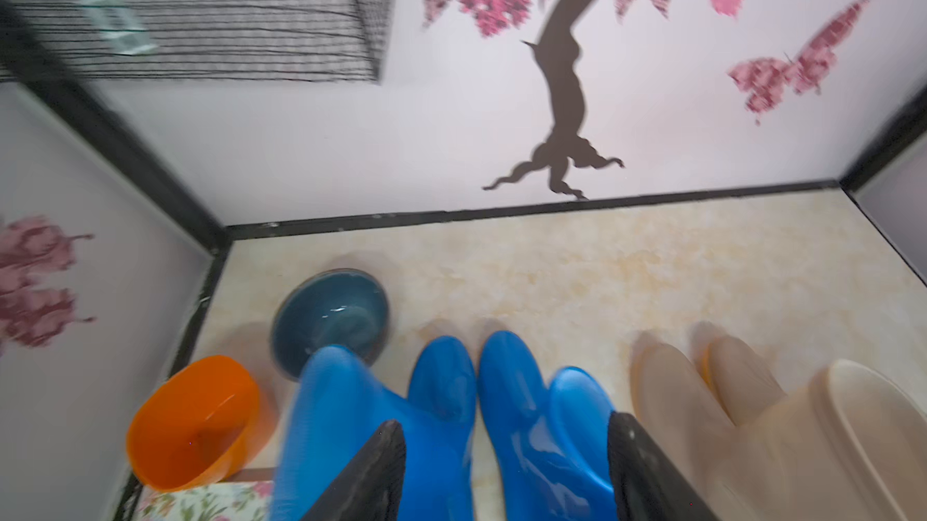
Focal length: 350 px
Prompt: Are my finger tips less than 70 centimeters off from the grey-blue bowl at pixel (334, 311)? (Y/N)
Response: Y

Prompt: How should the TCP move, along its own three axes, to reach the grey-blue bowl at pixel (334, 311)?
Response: 23.0 centimeters to the left, then 20.7 centimeters down, then 32.6 centimeters forward

